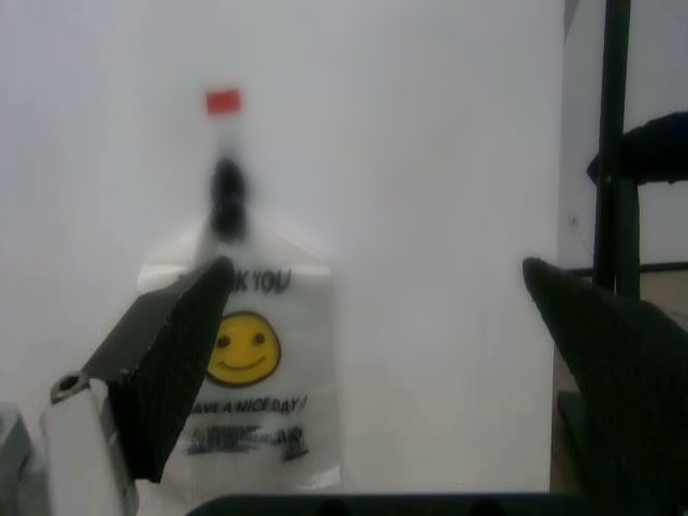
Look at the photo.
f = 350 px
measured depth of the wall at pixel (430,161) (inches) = 21
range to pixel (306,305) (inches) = 21
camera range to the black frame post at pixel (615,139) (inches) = 36
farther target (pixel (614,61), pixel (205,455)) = pixel (614,61)
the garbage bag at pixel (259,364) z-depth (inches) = 22
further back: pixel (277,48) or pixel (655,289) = pixel (655,289)
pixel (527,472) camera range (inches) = 24
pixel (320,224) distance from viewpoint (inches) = 22
